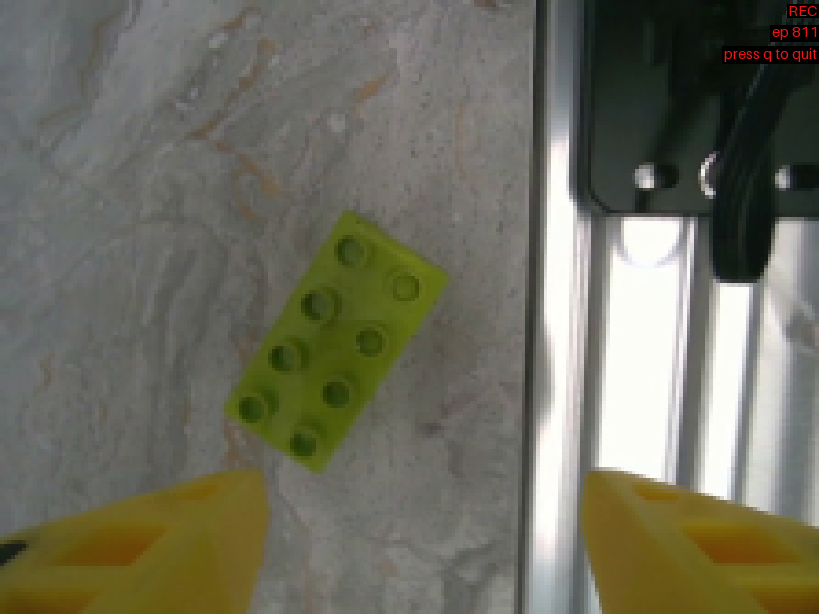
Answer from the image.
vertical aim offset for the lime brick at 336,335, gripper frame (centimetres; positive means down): -1
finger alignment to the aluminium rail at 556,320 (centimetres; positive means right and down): (4, -1)
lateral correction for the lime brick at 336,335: left
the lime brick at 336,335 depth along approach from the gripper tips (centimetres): 4
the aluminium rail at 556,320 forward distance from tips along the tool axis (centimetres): 6
